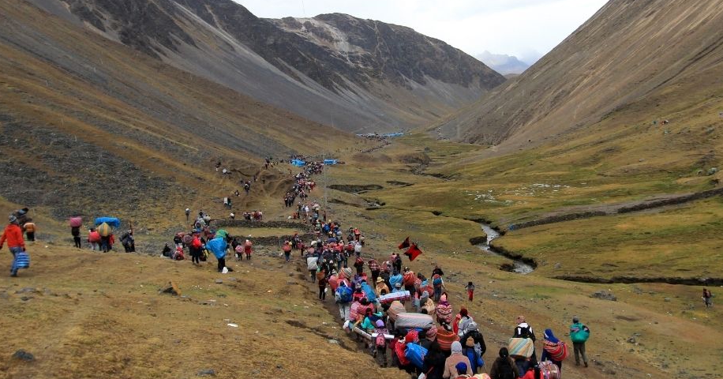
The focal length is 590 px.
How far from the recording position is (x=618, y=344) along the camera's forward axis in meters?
32.2

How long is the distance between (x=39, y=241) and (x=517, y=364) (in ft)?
91.8

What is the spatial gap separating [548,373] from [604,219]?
2121 inches

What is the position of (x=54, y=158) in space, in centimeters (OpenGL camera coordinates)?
(-3029, 307, -5665)

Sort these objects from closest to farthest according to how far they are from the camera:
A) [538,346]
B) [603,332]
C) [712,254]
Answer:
[538,346] < [603,332] < [712,254]

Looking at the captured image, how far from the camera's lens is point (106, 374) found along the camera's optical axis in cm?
1343

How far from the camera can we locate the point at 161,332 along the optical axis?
1770 cm

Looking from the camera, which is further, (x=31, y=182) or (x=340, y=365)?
(x=31, y=182)

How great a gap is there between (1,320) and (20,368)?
329cm

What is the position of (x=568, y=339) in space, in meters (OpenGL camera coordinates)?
(10.72, -7.74, -30.82)

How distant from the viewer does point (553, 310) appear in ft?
126

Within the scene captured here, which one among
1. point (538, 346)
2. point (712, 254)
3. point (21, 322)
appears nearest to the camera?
point (21, 322)

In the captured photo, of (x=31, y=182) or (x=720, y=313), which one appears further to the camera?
(x=31, y=182)

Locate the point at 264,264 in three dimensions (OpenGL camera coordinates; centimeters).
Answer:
(-612, -471, -3688)

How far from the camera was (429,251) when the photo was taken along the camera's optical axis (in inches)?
2341

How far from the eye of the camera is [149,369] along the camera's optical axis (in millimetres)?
14510

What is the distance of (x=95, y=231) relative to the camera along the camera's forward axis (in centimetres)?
3298

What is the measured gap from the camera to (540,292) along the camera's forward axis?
43369 millimetres

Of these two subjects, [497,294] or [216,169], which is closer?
[497,294]

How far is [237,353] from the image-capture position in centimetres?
1677

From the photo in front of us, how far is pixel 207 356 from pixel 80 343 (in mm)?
3258

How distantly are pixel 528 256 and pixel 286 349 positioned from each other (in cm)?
4505

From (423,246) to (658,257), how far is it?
2199 cm
